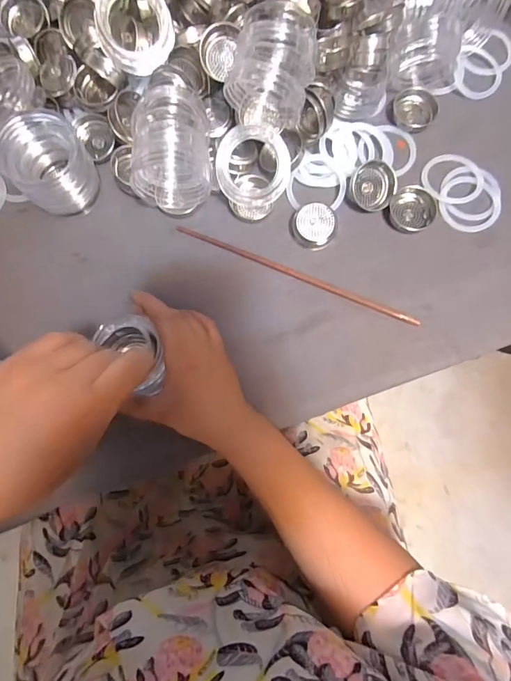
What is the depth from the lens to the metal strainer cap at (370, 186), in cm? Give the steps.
Edge pixels: (373, 160), (373, 213)
Real size across the view: about 5.0 cm
Size in the image = 213 - 160 = 53 px
Focal length: about 390 px
Depth = focal length * real size / size in the image = 390 * 5.0 / 53 = 36.8 cm
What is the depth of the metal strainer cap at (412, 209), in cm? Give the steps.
Edge pixels: (387, 209), (436, 209)
Real size across the view: about 4.7 cm
Size in the image = 436 - 387 = 49 px
Depth = focal length * real size / size in the image = 390 * 4.7 / 49 = 37.4 cm
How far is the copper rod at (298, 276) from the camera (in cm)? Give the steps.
Edge pixels: (176, 227), (420, 324)
Real size across the view: about 25.0 cm
Size in the image = sqrt((420 - 176)^2 + (324 - 227)^2) = 263 px
Depth = focal length * real size / size in the image = 390 * 25.0 / 263 = 37.1 cm
